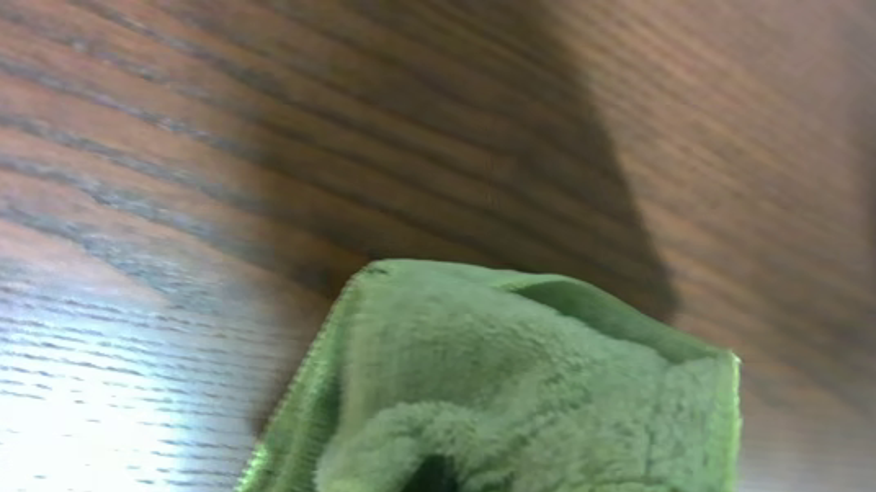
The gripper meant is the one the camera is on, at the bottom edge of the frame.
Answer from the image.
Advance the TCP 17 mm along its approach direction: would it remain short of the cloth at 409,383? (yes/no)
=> yes
